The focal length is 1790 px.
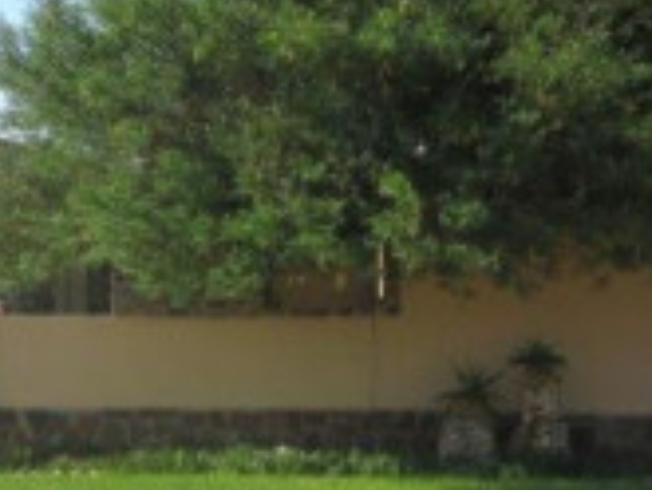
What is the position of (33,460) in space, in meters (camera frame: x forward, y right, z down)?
(17.46, -2.86, 2.12)

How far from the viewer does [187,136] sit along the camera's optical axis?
1677cm

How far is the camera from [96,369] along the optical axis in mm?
17800

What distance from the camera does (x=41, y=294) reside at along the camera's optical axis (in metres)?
22.1

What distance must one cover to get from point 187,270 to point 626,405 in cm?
480

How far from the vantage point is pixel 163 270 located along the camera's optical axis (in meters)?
16.2

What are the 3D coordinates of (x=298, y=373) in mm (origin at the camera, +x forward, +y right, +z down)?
(17985, -288, 1272)

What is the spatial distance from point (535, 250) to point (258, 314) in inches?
128

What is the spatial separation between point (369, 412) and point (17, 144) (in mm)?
4609

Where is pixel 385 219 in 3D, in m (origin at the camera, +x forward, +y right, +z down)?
(15.17, 0.48, -0.22)

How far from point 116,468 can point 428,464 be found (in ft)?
9.74

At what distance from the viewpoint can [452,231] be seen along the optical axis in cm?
1555

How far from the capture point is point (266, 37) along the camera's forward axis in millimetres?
15376

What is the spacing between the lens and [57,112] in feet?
56.7

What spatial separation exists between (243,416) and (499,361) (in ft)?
8.48

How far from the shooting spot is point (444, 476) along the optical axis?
1692cm

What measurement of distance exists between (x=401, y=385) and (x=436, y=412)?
433 mm

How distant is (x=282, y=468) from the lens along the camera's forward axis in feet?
56.0
